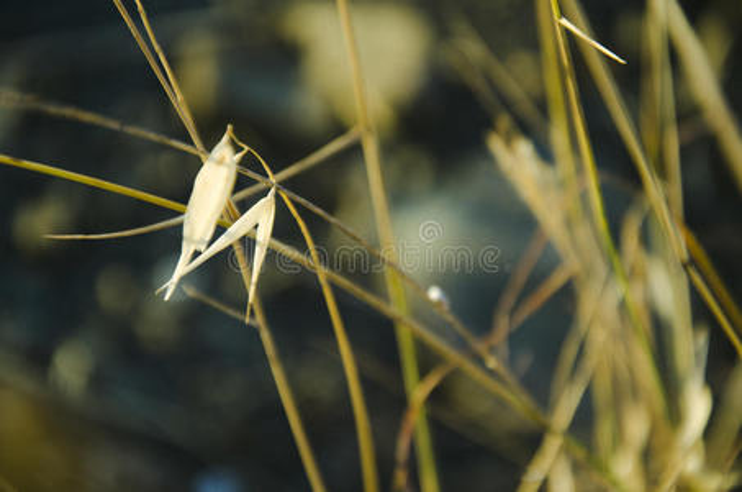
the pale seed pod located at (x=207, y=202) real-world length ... 2cm
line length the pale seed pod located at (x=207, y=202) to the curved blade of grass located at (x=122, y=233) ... 1cm
